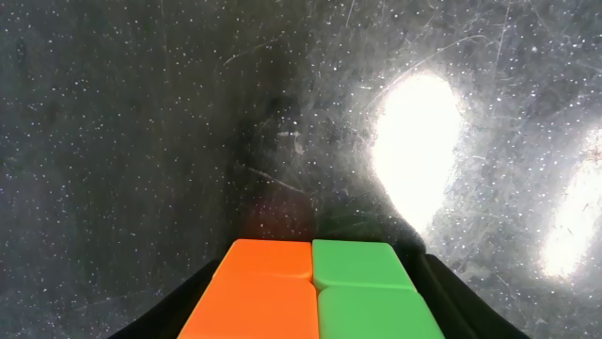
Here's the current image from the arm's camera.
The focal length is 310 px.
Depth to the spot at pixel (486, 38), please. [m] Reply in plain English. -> Its depth is about 0.092 metres.
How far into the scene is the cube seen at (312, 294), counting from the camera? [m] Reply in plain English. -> Around 0.075 metres.
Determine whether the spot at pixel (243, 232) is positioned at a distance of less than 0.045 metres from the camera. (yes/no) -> No
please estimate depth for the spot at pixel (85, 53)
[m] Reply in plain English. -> About 0.095 metres from the camera.
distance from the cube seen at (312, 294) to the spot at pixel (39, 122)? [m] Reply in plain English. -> Around 0.102 metres.
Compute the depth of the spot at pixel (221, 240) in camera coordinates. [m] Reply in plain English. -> Somewhere near 0.105 metres.
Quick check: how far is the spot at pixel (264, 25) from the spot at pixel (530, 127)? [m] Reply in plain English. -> Around 0.088 metres.
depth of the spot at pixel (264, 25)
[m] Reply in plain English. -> The spot at pixel (264, 25) sits about 0.093 metres away.
